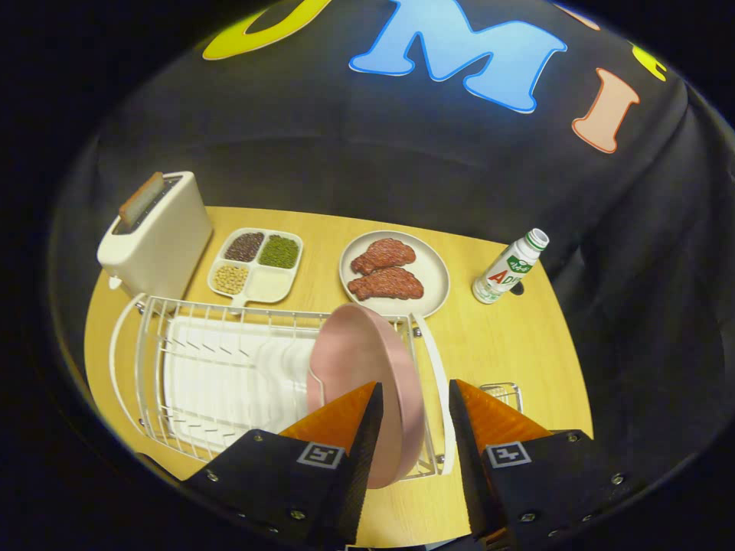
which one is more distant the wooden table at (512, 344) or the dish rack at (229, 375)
The wooden table sits farther back.
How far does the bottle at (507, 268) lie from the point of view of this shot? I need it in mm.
Somewhere near 373 mm.
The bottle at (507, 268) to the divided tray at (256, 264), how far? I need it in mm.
About 436 mm.
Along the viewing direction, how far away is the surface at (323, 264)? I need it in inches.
About 18.3 in.
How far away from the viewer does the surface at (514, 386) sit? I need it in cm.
Its depth is about 26.2 cm.
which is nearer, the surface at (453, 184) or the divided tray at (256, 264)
The divided tray at (256, 264) is nearer.
